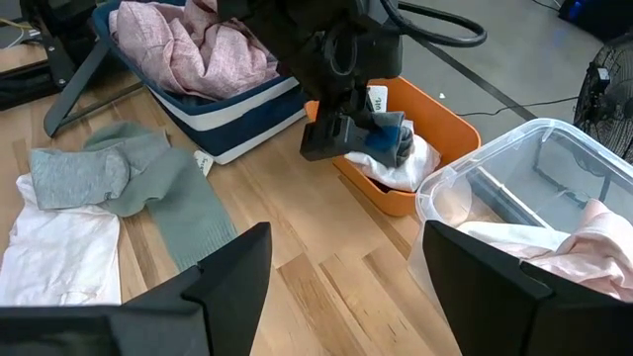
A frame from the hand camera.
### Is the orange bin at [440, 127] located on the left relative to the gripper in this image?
no

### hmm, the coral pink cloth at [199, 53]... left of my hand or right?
left

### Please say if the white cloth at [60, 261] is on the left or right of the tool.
left

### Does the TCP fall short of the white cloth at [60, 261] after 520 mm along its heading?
no

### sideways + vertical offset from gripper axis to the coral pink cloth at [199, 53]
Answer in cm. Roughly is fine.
left 16 and up 6

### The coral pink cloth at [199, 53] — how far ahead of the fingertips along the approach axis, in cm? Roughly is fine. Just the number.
31

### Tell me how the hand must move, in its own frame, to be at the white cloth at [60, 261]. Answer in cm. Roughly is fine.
left 32, down 16 and forward 22

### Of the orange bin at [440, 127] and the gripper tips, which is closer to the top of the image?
the orange bin at [440, 127]

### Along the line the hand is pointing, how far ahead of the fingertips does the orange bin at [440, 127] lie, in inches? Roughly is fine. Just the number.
13

